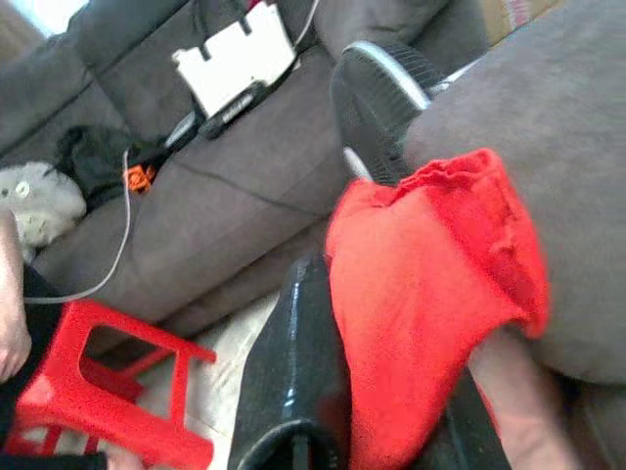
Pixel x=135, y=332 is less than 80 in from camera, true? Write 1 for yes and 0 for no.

1

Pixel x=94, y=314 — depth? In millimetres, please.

914 mm

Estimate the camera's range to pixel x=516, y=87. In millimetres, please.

281 mm

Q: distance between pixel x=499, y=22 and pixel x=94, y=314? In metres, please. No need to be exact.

1.14 m

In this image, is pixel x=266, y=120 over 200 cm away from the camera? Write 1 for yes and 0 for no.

0

